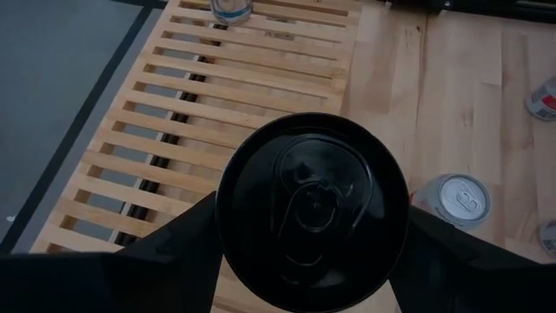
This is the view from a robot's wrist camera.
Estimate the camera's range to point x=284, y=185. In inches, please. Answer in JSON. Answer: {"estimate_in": 3.4}
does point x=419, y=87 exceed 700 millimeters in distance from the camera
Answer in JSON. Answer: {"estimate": false}
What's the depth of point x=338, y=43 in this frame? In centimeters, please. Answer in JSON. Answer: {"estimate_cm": 33.5}
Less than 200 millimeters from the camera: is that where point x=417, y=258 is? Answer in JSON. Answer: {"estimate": true}
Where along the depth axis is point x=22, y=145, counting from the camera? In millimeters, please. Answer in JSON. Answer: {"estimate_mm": 1488}
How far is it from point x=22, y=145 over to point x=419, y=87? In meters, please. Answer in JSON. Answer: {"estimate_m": 1.904}
